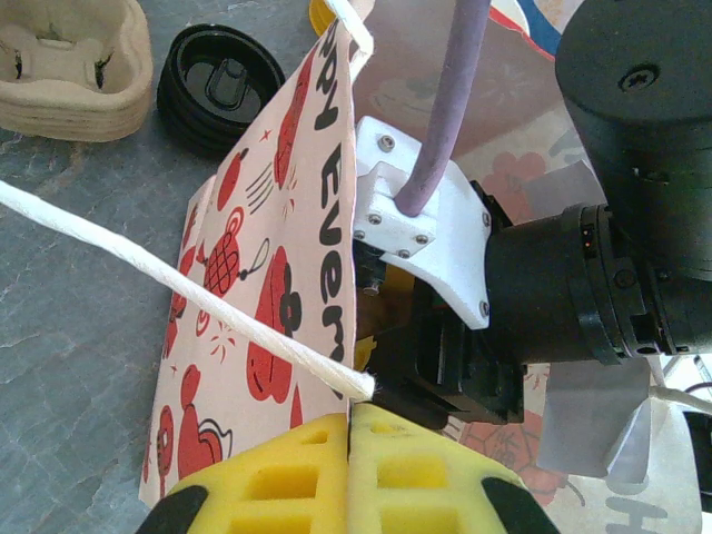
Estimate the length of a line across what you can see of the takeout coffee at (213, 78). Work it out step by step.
Physical span ≈ 10.0 cm
Endpoints: (168, 135), (248, 36)
Span in the image = √((248 − 168)² + (135 − 36)²) = 127 px
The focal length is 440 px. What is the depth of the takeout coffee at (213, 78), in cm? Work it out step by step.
Distance = focal length × physical span / span in the image = 440 × 10.0 / 127 = 34.6 cm
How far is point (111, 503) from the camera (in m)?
0.277
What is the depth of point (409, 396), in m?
0.173
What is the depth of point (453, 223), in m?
0.156
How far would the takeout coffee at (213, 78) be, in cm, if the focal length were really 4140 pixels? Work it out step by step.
Distance = focal length × physical span / span in the image = 4140 × 10.0 / 127 = 326.0 cm
